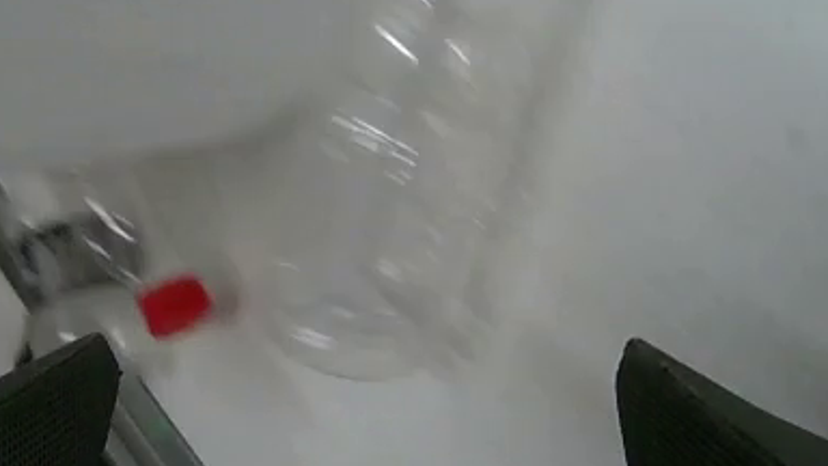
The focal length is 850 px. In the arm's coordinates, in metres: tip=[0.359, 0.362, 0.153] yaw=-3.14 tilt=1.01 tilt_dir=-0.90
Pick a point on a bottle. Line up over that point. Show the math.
Bottle: at (417, 165)
Going straight down, the gripper lands at: (687, 272)
Error right in the image ~ -0.102 m
Error up in the image ~ 0.026 m
Image right, in the arm's axes = (cos(yaw), sin(yaw)) = (cos(-3.14), sin(-3.14)) = (-1.000, -0.002)
Image up, in the arm's axes = (-sin(yaw), cos(yaw)) = (0.002, -1.000)
Move = error right * image right + error up * image up = -0.102 * (-1.000, -0.002) + 0.026 * (0.002, -1.000) = (0.102, -0.026) m
Target = tip + move = (0.359, 0.362) + (0.102, -0.026) = (0.461, 0.336) m
Distance to move = sqrt(0.102**2 + (-0.026)**2) = 0.105 m
Lined up before the move (within 0.02 m)? 0.105 >= 0.02, so no
